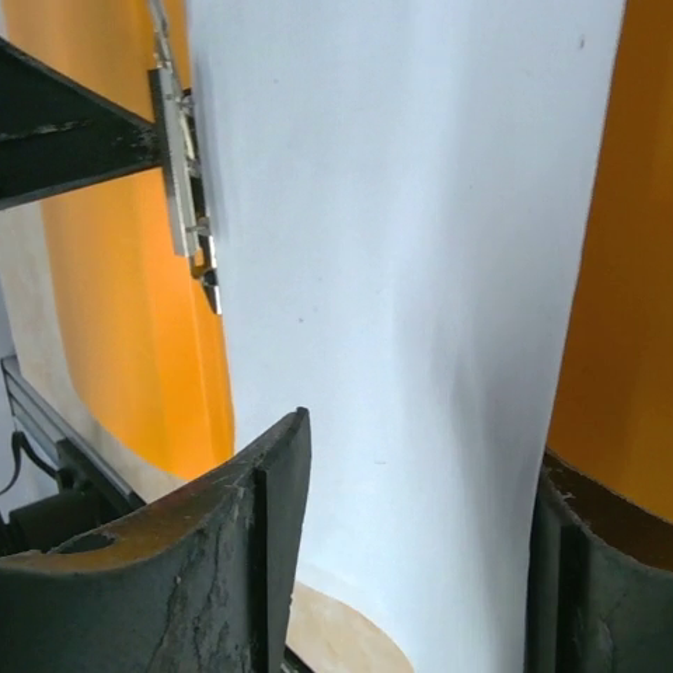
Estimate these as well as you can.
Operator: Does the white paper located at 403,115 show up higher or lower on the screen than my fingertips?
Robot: In the photo, the white paper located at 403,115 appears higher than the fingertips.
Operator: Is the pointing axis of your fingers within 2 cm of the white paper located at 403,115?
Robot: nope
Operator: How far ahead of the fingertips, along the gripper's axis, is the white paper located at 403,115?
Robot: Close to 74 mm.
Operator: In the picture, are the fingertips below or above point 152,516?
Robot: The fingertips appear above point 152,516 in the picture.
